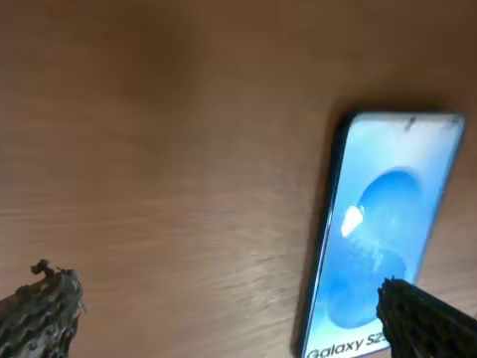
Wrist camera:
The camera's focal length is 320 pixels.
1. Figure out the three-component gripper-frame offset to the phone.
right 8.0 centimeters, up 1.6 centimeters, forward 8.0 centimeters
